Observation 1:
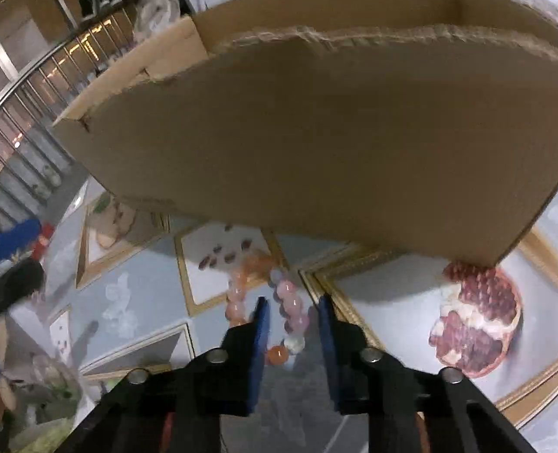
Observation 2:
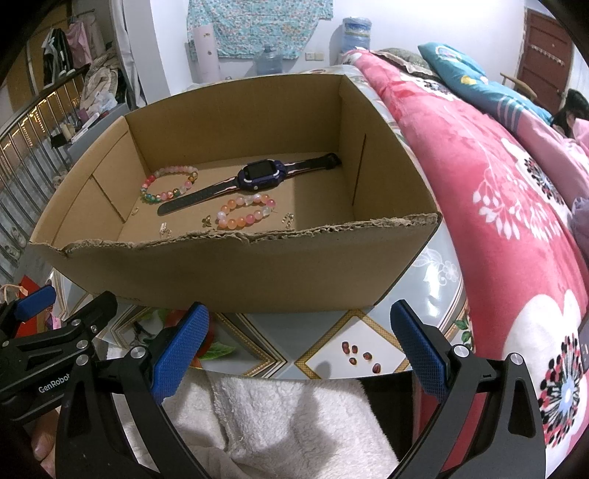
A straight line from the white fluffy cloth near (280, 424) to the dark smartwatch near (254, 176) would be 24.1 centimetres long.
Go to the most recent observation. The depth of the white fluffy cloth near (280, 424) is 13.5 centimetres.
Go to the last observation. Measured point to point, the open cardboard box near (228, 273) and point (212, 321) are 8.8 centimetres apart.
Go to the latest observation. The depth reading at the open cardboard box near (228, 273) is 10.7 centimetres.
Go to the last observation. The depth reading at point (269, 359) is 15.3 centimetres.
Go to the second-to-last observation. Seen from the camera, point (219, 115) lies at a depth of 8.6 centimetres.
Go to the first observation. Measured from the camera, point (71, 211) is 30.9 centimetres away.
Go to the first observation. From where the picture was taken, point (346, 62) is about 5.6 centimetres away.
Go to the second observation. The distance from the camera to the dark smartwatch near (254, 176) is 23.9 centimetres.
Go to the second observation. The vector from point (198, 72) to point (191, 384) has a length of 230.1 centimetres.
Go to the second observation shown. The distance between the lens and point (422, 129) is 30.1 centimetres.
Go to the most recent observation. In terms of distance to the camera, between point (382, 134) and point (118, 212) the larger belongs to point (118, 212).
